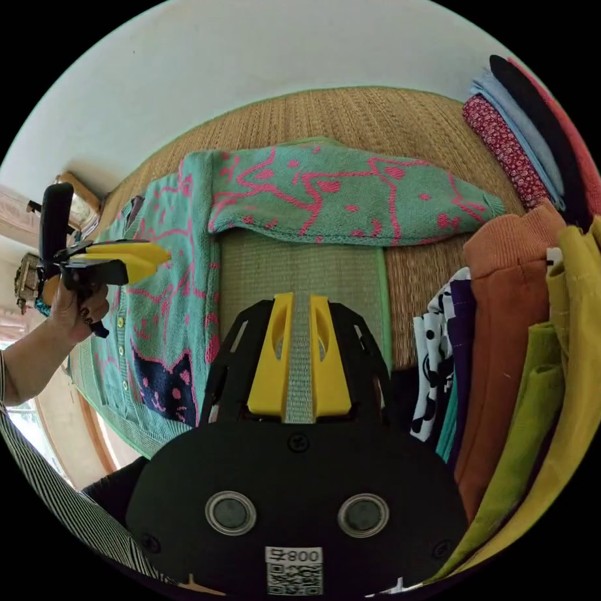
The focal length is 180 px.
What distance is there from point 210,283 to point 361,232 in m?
0.209

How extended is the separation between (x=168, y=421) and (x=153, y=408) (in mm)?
44

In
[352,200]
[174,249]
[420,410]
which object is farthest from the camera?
[174,249]

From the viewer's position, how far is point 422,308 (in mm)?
197

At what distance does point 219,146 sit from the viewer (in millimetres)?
304

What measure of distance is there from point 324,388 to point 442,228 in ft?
0.789

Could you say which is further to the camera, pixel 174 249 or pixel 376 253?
pixel 174 249

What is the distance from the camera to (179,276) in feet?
0.853

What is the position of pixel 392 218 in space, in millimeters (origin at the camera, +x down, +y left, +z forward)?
(-102, -115, 199)

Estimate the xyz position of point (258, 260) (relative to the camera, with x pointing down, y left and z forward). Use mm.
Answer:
(-54, 58, 245)

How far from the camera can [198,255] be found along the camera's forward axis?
243 millimetres

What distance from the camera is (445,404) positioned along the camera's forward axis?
0.469 ft

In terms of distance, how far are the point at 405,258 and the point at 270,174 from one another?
23.7cm

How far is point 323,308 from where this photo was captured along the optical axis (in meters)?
0.105

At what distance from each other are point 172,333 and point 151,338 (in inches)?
2.14

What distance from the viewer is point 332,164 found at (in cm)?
22.7

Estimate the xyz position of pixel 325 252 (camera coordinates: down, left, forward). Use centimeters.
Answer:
(-6.1, -3.2, 22.6)

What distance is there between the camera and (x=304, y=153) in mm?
238

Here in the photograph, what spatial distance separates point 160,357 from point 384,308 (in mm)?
351

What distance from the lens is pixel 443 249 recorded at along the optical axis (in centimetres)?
19.6

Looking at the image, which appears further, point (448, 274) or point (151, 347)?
point (151, 347)

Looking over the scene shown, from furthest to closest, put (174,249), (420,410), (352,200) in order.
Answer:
(174,249) → (352,200) → (420,410)

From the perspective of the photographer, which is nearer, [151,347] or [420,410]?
[420,410]
